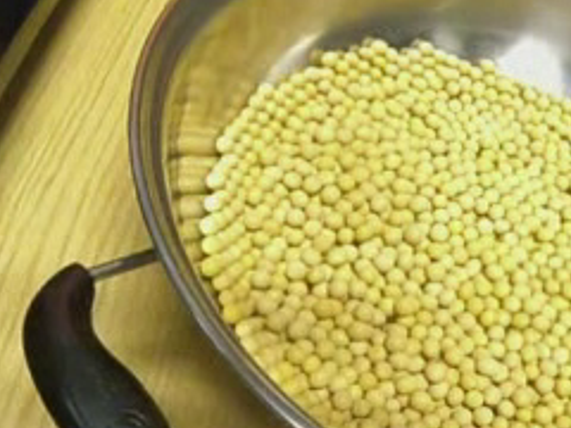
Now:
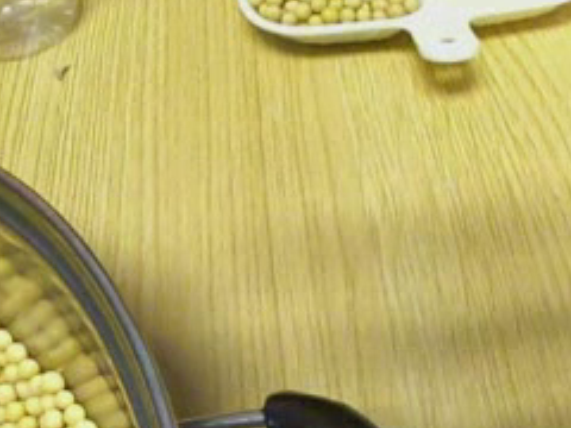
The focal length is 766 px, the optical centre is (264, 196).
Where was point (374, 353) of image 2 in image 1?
out of view
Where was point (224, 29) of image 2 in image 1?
out of view
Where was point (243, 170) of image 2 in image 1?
out of view
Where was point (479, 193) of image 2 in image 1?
out of view
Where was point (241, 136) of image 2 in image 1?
out of view
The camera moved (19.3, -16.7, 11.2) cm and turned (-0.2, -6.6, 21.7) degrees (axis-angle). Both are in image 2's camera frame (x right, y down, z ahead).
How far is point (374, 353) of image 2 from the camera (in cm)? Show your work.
Same point in image 1: out of view, so can't triangulate
Depth ~ 21.4 cm
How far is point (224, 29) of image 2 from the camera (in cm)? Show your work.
Same point in image 1: out of view, so can't triangulate
Depth ~ 33.0 cm
